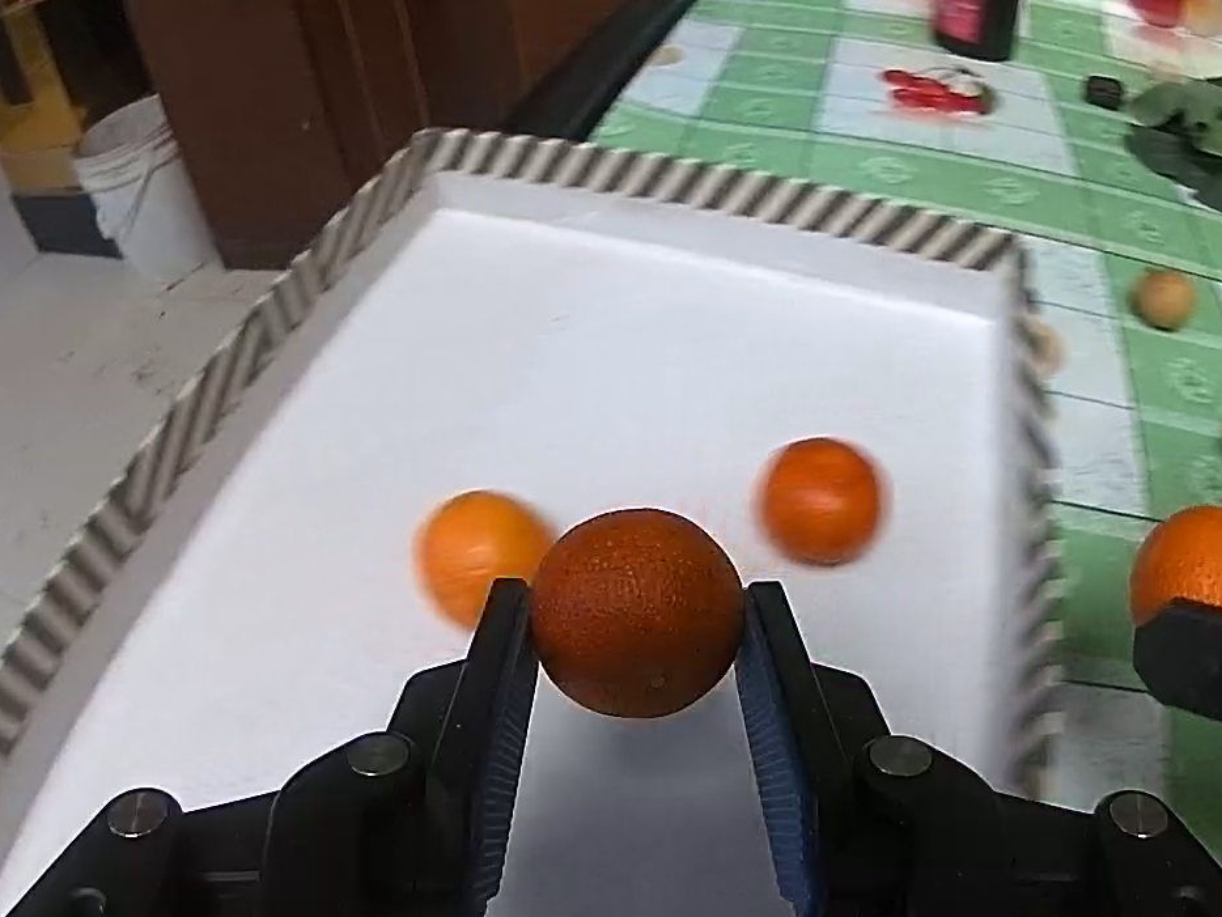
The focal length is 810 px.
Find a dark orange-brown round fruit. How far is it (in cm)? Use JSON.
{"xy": [639, 602], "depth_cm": 10.7}
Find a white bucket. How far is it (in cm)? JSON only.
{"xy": [130, 165], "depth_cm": 143.5}
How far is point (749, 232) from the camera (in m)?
0.28
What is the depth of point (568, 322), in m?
0.27
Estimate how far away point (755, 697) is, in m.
0.10
